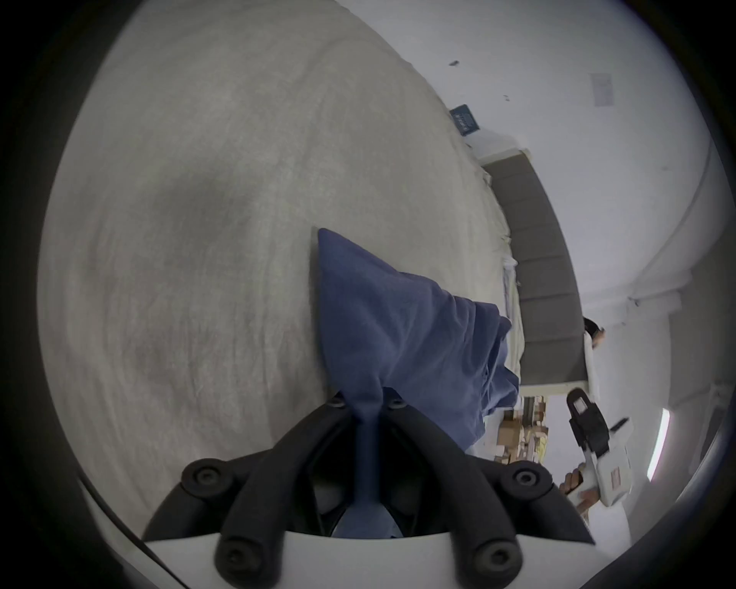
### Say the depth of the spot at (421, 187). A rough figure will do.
approx. 23 cm

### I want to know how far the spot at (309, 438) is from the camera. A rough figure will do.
approx. 6 cm

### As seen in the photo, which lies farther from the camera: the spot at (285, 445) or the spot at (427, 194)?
the spot at (427, 194)

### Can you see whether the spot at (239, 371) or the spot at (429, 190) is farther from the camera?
the spot at (429, 190)

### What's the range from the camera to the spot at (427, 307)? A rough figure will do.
approx. 15 cm

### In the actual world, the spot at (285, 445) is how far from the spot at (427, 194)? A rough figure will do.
approx. 27 cm

